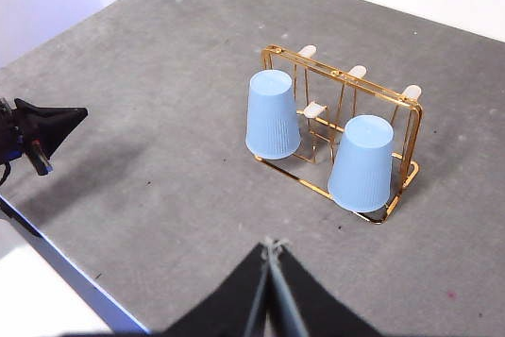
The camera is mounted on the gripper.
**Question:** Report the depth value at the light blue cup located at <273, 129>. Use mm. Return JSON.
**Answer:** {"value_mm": 549}

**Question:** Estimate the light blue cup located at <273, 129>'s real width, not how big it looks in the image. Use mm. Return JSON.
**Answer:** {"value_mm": 63}

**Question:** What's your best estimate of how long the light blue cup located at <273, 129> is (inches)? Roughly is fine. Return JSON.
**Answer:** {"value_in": 5}

